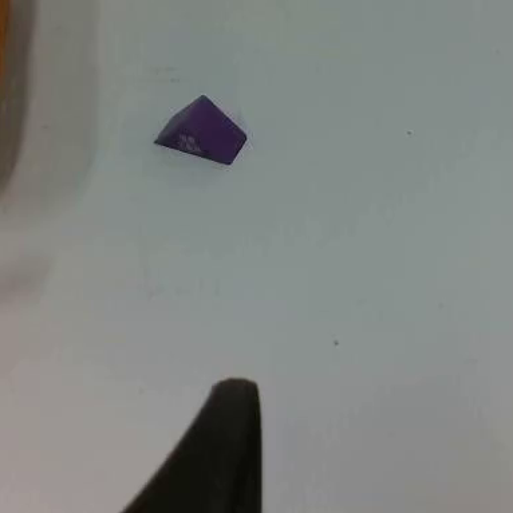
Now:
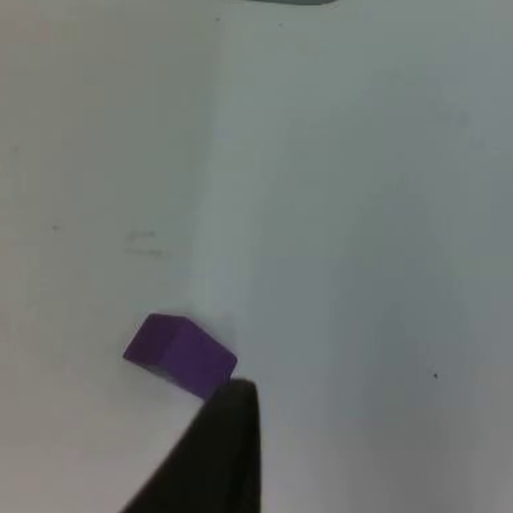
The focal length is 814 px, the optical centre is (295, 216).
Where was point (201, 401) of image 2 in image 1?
[222, 165]
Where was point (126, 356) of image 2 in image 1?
[158, 142]
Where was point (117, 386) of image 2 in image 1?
[151, 161]
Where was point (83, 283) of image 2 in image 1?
[119, 102]
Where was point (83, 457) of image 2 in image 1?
[127, 205]
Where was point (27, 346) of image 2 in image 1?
[76, 142]
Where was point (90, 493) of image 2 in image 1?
[134, 226]
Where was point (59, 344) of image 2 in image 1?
[102, 140]
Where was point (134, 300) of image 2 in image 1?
[161, 109]
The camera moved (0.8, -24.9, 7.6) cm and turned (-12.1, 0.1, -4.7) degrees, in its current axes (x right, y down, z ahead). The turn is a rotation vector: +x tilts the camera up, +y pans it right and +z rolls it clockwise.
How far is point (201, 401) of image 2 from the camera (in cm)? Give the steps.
In image 1: (222, 165)
Lens distortion: small
Corrected for the turn = (222, 165) rotated by (12.1, -0.1, 4.7) degrees = (230, -19)
Disparity in y = -19 - 401 = -420 px
Pixels from centre = -19 - 216 = -235 px
Depth = (focal length × move down - pixels from centre × move ahead) / disparity = (814 × (-24.9) - (-235) × 7.6) / (-420) = (-20268.6 - (-1786)) / (-420) = -18482.6 / (-420) = 44.0 cm
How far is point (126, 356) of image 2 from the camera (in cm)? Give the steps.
In image 1: (158, 142)
Lens distortion: small
Corrected for the turn = (158, 142) rotated by (12.1, -0.1, 4.7) degrees = (164, -49)
Disparity in y = -49 - 356 = -405 px
Pixels from centre = -49 - 216 = -265 px
Depth = (focal length × move down - pixels from centre × move ahead) / disparity = (814 × (-24.9) - (-265) × 7.6) / (-405) = (-20268.6 - (-2014)) / (-405) = -18254.6 / (-405) = 45.1 cm
